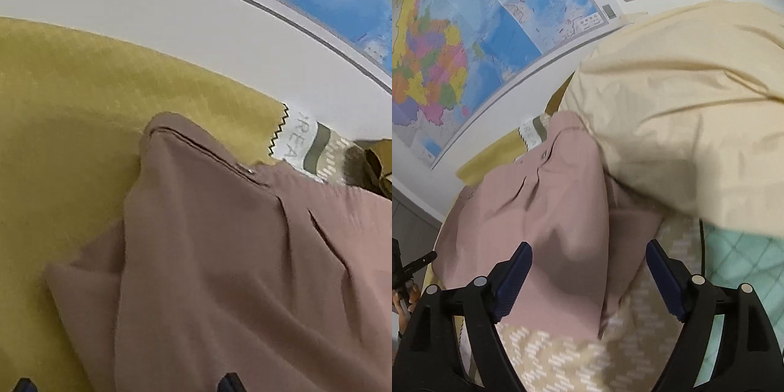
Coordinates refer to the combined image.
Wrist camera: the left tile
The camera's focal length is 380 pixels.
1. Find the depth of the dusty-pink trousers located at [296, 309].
17.7 centimeters
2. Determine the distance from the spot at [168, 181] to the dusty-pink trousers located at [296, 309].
9.2 centimeters
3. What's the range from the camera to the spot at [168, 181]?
20.2 centimeters
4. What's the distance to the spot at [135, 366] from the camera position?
12.4 centimeters
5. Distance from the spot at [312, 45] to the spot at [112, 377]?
37.7 centimeters
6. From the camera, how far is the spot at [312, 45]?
37.8 centimeters
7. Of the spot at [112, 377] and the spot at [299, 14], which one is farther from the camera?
The spot at [299, 14]
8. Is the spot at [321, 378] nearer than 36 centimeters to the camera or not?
Yes
